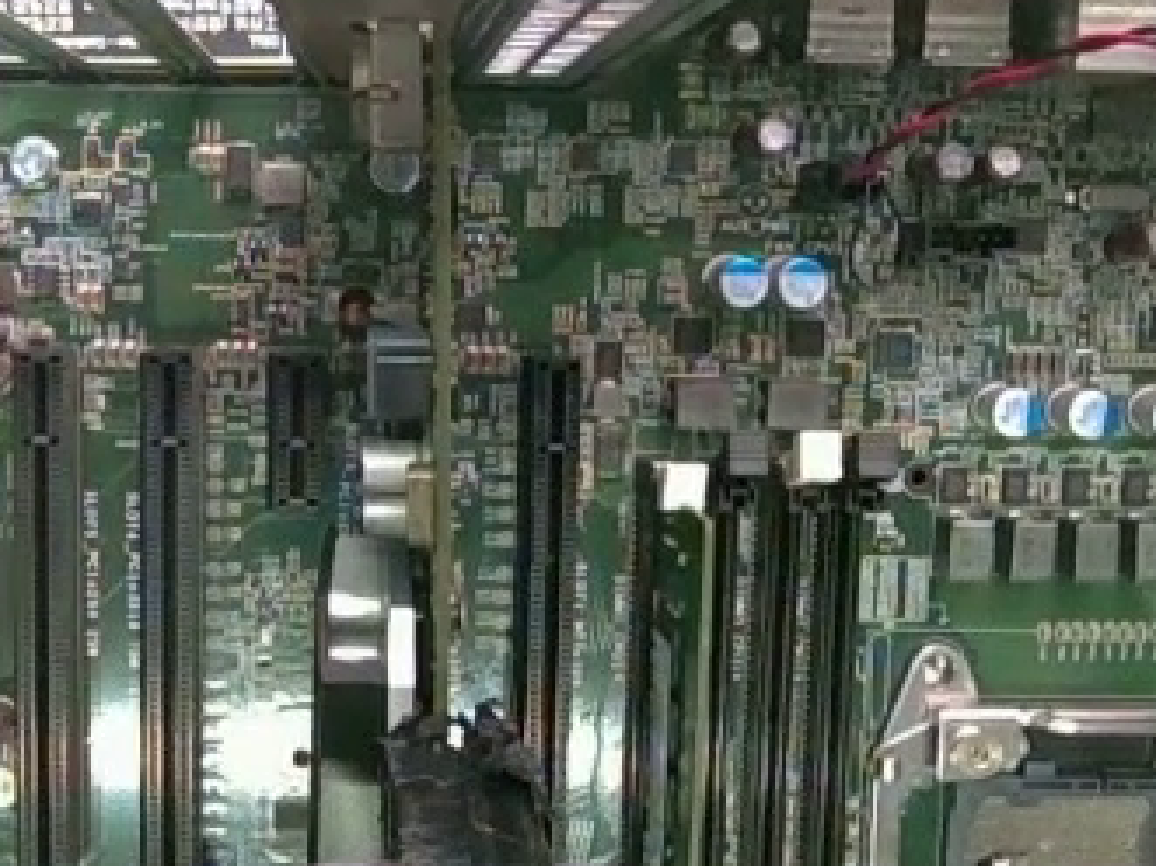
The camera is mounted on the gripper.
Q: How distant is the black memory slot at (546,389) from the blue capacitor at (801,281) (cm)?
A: around 4 centimetres
